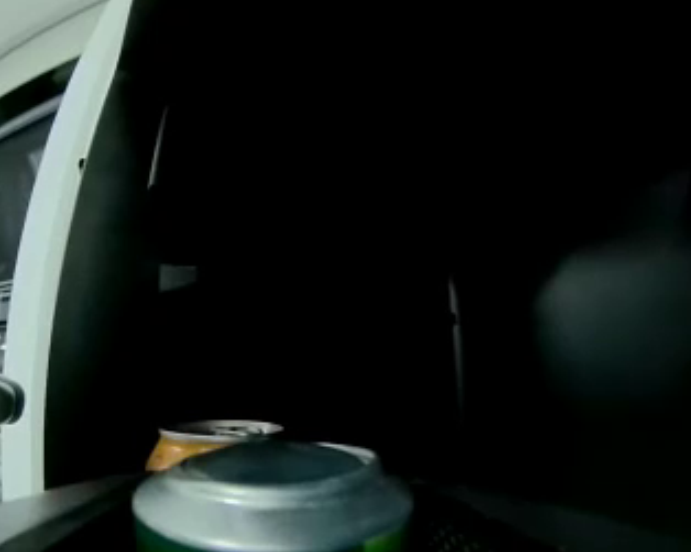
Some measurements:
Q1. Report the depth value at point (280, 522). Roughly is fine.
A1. ~3 inches

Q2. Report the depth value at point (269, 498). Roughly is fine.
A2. ~3 inches

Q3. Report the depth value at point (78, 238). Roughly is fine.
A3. ~6 inches

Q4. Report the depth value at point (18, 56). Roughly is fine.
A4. ~41 inches

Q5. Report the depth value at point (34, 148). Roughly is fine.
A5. ~37 inches

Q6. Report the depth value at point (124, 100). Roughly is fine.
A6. ~7 inches

